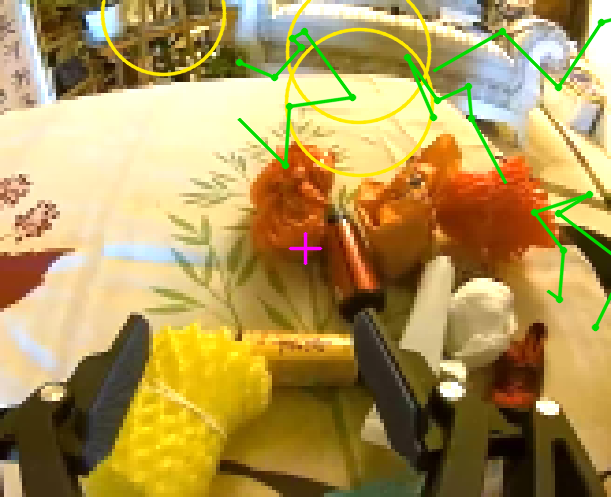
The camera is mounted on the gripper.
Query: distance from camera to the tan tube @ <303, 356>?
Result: 14.2 centimeters
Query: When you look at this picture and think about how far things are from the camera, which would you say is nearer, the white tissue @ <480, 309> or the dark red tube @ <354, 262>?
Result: the white tissue
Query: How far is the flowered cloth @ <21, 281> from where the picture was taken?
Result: 16.9 centimeters
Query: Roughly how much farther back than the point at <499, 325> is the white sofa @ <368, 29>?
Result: 130.8 centimeters
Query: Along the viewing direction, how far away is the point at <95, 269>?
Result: 18.5 centimeters
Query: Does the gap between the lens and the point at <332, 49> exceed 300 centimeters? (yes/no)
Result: no
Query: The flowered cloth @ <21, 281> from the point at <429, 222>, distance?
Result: 24.0 centimeters
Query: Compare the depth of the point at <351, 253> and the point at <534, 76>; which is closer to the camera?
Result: the point at <351, 253>
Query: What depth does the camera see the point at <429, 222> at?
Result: 18.0 centimeters
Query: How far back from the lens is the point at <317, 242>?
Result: 18.6 centimeters
